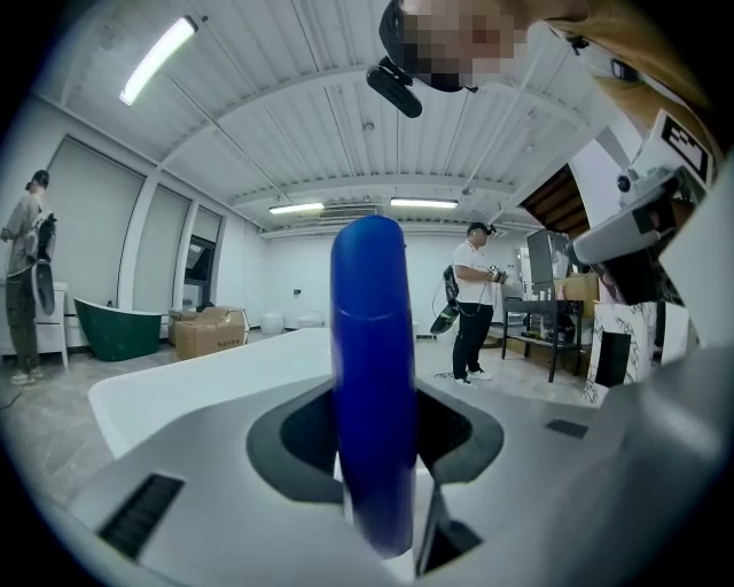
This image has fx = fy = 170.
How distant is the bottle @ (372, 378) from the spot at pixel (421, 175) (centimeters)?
Around 313.6 centimeters

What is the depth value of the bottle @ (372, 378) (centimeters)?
Around 7.4 centimeters

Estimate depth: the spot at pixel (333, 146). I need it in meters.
Around 1.916 meters

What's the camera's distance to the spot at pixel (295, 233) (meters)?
Around 3.939 meters

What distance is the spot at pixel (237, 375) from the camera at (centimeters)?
Around 64.2 centimeters

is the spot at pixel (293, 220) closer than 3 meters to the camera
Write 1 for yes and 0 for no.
0

